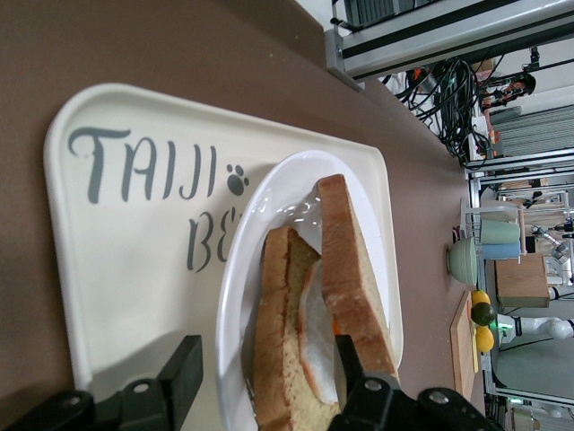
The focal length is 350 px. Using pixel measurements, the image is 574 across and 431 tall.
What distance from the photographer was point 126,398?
0.353ft

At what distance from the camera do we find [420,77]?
2.015 ft

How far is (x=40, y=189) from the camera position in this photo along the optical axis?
12.9 cm

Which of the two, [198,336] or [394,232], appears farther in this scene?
[394,232]

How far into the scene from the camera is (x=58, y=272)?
0.435 feet

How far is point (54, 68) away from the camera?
13.6cm

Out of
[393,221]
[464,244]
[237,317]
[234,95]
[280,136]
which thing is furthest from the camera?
[464,244]

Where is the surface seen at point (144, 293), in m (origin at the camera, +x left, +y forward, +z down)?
(0.067, 0.160, 0.034)

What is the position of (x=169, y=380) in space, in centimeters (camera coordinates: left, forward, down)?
(4.2, 11.9, 5.5)

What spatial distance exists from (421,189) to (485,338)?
738 mm

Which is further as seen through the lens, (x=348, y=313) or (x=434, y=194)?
(x=434, y=194)

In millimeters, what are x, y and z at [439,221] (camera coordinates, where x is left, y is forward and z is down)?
(-353, 816, 4)

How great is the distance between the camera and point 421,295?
23.93 inches

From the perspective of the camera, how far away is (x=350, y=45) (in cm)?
36.1

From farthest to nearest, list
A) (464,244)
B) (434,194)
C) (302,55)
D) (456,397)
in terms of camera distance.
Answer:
(464,244), (434,194), (302,55), (456,397)

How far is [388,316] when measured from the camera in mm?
427

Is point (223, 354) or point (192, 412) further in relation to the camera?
point (192, 412)

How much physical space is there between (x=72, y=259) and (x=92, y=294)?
0.02 metres

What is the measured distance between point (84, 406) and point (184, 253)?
0.286ft

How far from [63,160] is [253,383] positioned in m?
0.15

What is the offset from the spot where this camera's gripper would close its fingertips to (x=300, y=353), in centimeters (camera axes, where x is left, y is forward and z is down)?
(-1.6, 3.8, 1.6)

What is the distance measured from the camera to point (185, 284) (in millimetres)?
179

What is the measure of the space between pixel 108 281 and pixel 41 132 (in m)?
0.06

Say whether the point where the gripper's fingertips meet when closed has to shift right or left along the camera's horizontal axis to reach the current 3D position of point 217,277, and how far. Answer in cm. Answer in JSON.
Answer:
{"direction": "left", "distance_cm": 3.1}

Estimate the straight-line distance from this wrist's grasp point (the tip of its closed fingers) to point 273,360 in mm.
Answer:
28

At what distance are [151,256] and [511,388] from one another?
2.44m

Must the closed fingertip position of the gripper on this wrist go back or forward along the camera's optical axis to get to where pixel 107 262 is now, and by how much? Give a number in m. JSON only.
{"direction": "back", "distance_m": 0.018}
